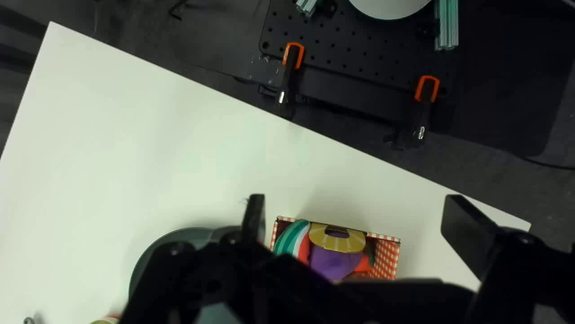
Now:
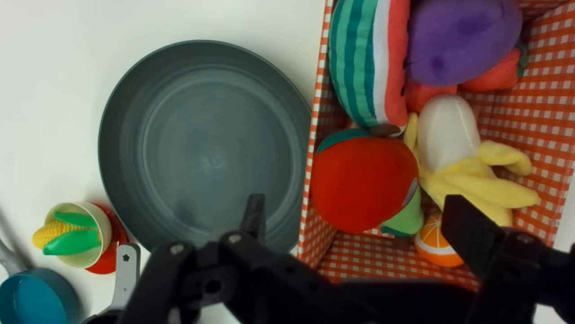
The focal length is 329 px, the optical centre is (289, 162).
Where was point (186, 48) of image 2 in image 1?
[194, 230]
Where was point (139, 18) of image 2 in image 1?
[165, 203]
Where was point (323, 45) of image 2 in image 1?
hidden
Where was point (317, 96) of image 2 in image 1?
hidden
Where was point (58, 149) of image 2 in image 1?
[97, 278]
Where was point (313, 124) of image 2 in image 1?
hidden
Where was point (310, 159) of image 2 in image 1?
hidden
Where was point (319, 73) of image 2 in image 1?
hidden
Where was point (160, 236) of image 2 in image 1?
out of view
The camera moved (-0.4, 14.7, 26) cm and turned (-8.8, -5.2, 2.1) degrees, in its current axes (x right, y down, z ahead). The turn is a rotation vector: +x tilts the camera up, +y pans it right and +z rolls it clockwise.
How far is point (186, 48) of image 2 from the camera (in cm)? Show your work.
Same point in image 1: (194, 230)
Lens distortion: small
With the camera's turn undone = (194, 230) rotated by (8.8, 5.2, -2.1) degrees = (229, 180)
Shift in y = 180 - 48 = 132 px
Pixels from centre = 180 - 162 = 18 px
Depth = (focal length × move down - pixels from centre × move ahead) / shift = (329 × 14.7 - 18 × 26) / 132 = (4836.3 - 468) / 132 = 4368.3 / 132 = 33.1 cm
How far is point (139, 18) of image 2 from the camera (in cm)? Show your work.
Same point in image 1: (165, 203)
Lens distortion: small
With the camera's turn undone = (165, 203) rotated by (8.8, 5.2, -2.1) degrees = (200, 156)
Shift in y = 156 - 18 = 138 px
Pixels from centre = 156 - 162 = -6 px
Depth = (focal length × move down - pixels from centre × move ahead) / shift = (329 × 14.7 - (-6) × 26) / 138 = (4836.3 - (-156)) / 138 = 4992.3 / 138 = 36.2 cm
